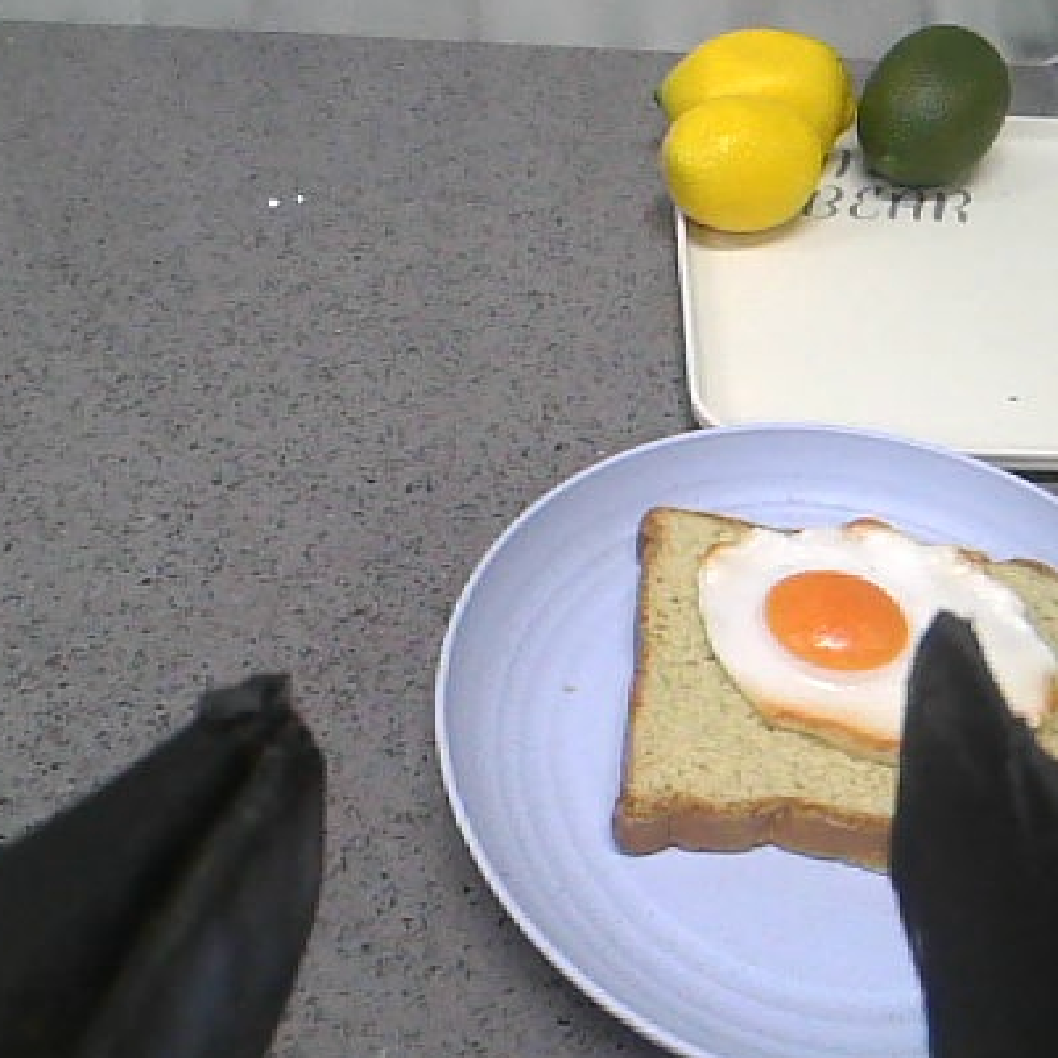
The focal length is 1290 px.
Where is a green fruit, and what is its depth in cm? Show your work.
Location: (937, 96)
Opposite edges: (907, 183), (959, 28)
Apparent size = sqrt((959 - 907)**2 + (183 - 28)**2) = 163 px
Real size ~ 7.4 cm
Depth = focal length * real size / apparent size = 1290 * 7.4 / 163 = 58.6 cm
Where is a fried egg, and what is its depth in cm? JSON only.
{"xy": [813, 616], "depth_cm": 36.4}
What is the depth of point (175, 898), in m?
0.082
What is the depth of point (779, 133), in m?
0.550
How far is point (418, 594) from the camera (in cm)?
41.2
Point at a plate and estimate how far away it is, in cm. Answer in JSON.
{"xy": [761, 964], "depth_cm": 32.1}
